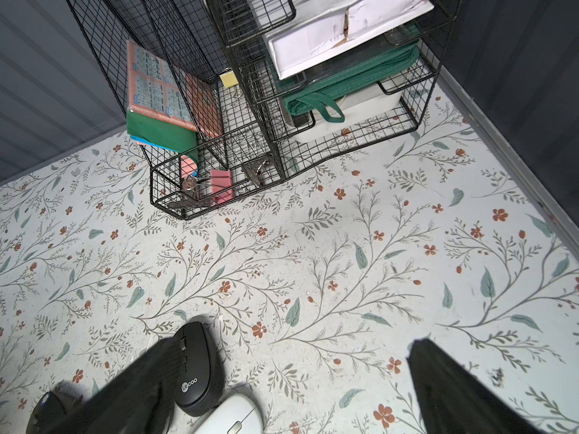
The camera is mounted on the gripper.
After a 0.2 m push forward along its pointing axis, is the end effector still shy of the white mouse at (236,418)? No
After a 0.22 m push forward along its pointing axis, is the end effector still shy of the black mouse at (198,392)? No
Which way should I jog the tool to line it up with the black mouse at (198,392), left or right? Left
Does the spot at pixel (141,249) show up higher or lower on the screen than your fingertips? Higher
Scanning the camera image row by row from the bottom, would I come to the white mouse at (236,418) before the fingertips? Yes
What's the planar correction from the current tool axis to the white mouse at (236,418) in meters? Left 0.070 m / down 0.224 m
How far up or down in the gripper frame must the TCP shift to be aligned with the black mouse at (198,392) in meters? Down 0.214 m
